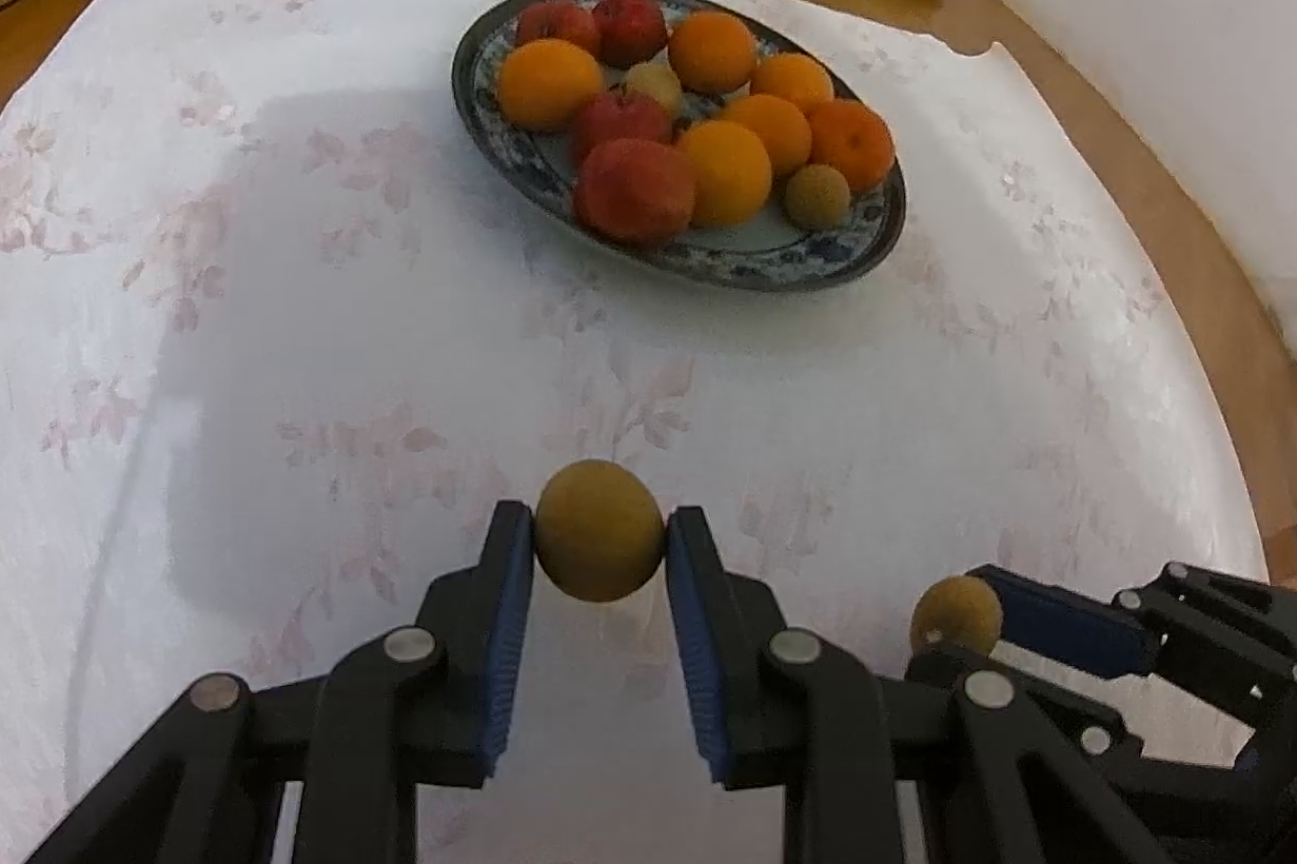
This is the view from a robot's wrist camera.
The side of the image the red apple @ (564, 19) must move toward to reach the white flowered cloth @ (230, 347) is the left.
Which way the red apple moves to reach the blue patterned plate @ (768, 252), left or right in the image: right.
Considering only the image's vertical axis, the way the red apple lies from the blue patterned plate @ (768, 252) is up.
